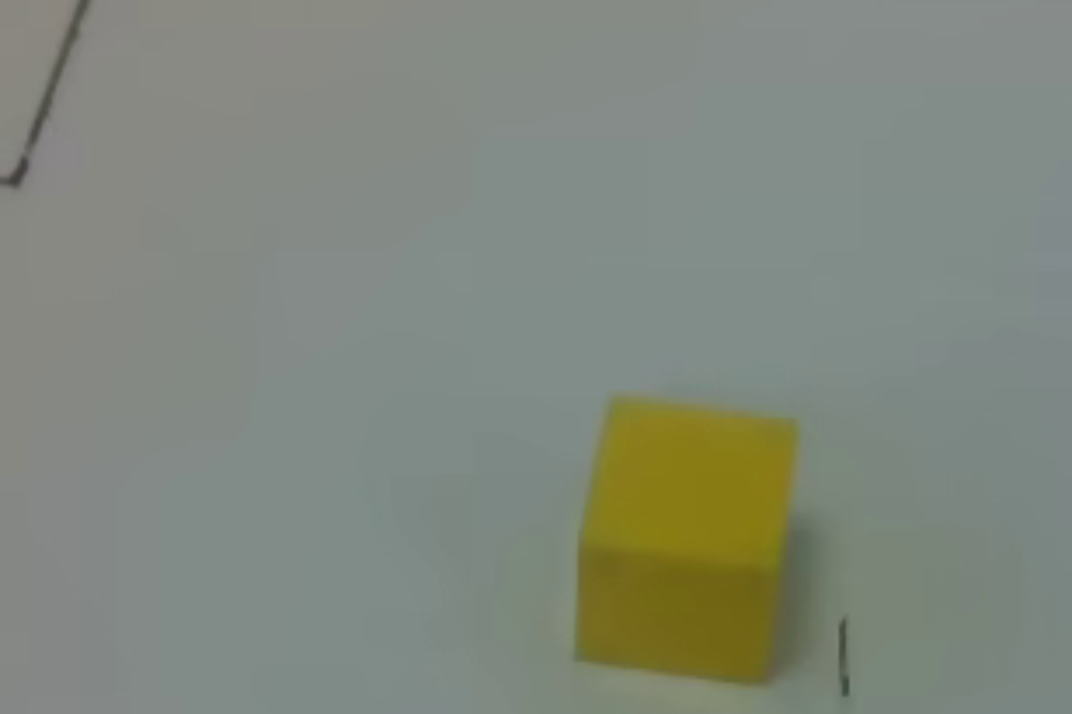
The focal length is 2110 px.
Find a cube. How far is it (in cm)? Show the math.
Location: (683, 534)
Edges: (666, 669), (701, 410)
Span in pixels = sqrt((701 - 666)^2 + (669 - 410)^2) = 261 px
Actual span: about 5.5 cm
Depth = focal length * actual span / span in pixels = 2110 * 5.5 / 261 = 44.5 cm
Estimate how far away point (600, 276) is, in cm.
52.8
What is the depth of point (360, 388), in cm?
50.0
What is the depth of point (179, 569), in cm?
46.2
